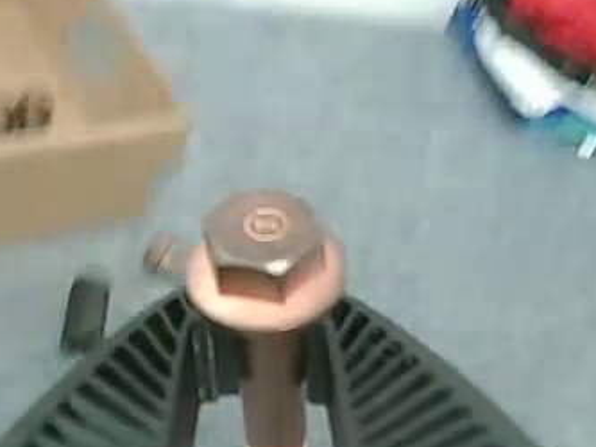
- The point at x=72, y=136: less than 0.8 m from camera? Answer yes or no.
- Yes.
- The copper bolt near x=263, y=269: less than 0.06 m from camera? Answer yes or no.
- No.
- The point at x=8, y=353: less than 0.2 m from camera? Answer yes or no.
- No.
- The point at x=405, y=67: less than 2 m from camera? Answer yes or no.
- Yes.
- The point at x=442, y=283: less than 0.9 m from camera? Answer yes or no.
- Yes.
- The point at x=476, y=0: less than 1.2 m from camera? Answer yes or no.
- Yes.
